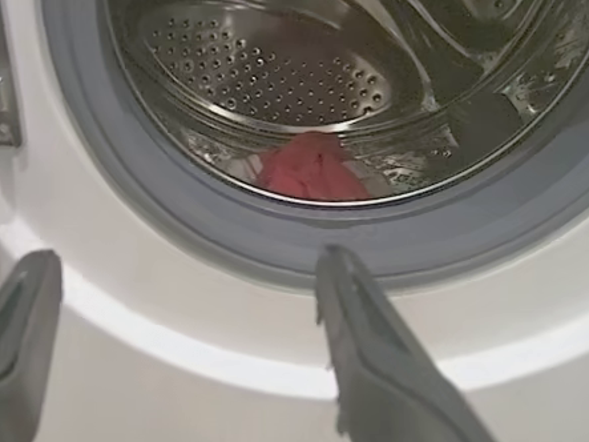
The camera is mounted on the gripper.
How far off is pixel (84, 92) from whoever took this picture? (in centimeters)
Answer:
Depth: 34.4 centimeters.
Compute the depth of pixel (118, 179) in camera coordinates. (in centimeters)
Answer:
About 37.7 centimeters from the camera.
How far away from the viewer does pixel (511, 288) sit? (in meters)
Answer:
I'd estimate 0.433 meters.
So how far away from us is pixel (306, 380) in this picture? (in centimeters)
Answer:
Pixel (306, 380) sits about 46.6 centimeters away.
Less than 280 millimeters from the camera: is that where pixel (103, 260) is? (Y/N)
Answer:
N
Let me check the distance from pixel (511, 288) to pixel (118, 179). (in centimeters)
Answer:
It's about 25.2 centimeters.
